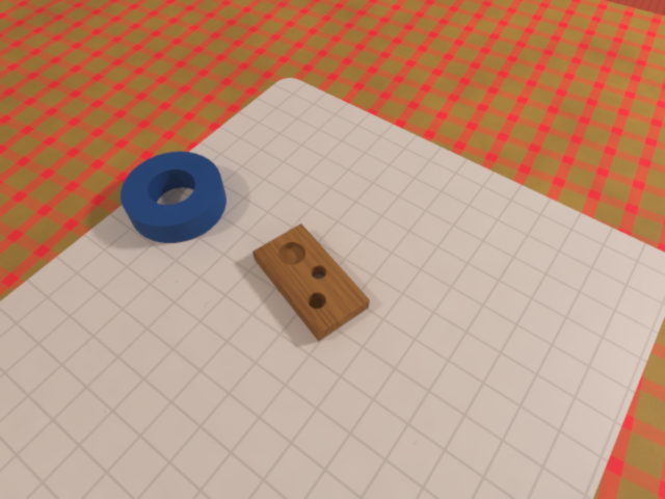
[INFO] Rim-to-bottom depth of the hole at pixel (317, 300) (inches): 0.4
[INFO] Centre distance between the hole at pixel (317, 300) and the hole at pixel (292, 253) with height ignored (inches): 1.5
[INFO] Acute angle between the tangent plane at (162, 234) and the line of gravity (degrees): 0
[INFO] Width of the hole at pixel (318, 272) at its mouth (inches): 0.4
